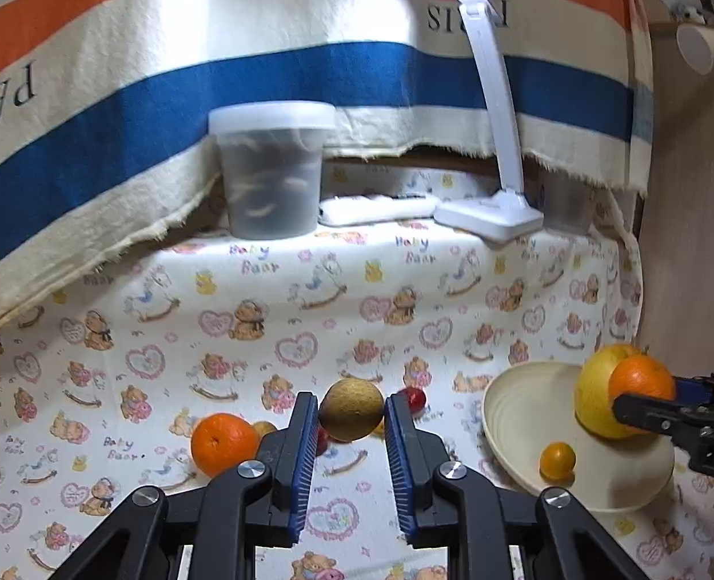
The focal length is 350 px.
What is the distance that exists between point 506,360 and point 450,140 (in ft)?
0.860

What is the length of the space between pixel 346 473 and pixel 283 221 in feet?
0.649

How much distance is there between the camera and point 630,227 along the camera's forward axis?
389 mm

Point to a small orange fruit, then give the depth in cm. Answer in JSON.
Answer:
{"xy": [558, 460], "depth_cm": 20.0}

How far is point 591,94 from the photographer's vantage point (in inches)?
9.86

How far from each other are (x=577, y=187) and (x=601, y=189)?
8.9 cm

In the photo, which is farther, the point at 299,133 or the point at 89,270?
the point at 299,133

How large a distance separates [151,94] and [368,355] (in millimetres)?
276

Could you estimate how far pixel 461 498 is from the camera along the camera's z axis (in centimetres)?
6.4

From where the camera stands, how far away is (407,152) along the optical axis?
395mm

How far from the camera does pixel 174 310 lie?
244 millimetres

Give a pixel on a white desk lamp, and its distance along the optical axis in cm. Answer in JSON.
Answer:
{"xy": [492, 214], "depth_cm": 30.8}

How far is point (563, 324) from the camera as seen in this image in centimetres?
36.8

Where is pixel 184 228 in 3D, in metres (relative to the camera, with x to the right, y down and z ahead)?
(-0.155, -0.058, 0.289)

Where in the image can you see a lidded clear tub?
(270,168)

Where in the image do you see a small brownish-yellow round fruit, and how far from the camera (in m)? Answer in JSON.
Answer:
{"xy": [352, 410], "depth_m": 0.115}

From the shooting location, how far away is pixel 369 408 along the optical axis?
11.7 cm

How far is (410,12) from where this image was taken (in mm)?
250

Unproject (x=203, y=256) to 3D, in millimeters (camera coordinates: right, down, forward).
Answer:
(-114, -26, 244)

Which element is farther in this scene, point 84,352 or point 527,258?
point 527,258

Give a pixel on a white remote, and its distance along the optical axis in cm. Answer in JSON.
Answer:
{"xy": [378, 210], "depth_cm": 32.7}

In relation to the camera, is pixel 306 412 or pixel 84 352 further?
pixel 84 352
